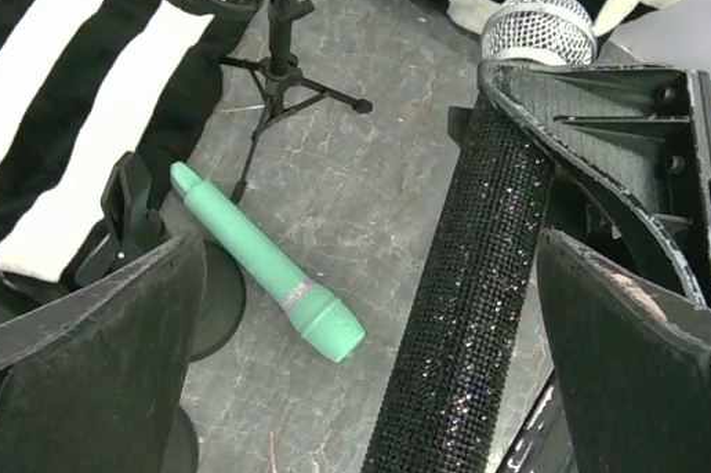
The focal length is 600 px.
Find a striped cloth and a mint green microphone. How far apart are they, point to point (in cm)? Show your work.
Striped cloth: pixel (76, 80), depth ≈ 55.8 cm
Mint green microphone: pixel (320, 317), depth ≈ 49.4 cm
Offset in the image plane ≈ 31.3 cm
Depth offset = 55.8 − 49.4 = 6.4 cm
Straight-line distance = √(offset in the image plane² + depth offset²) = √(31.3² + 6.4²) = 31.9 cm
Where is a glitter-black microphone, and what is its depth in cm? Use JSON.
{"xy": [425, 457], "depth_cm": 18.5}
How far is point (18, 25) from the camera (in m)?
0.570
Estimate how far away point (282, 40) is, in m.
0.491
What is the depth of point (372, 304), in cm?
55.0
